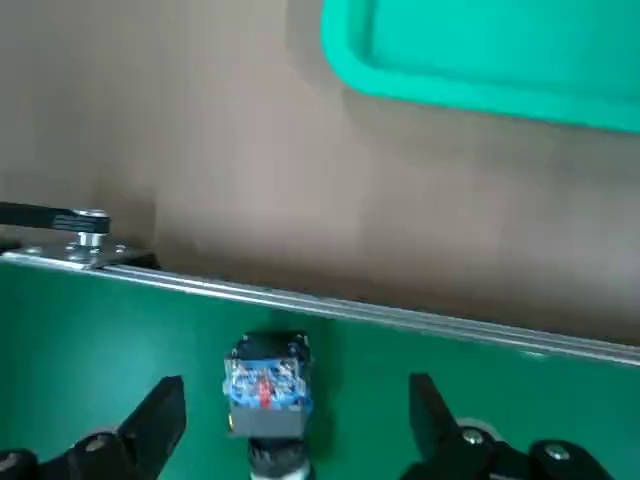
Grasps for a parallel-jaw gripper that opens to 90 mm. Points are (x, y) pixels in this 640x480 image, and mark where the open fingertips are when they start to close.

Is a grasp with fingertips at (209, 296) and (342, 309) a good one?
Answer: No

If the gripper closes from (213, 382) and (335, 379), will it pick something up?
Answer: Yes

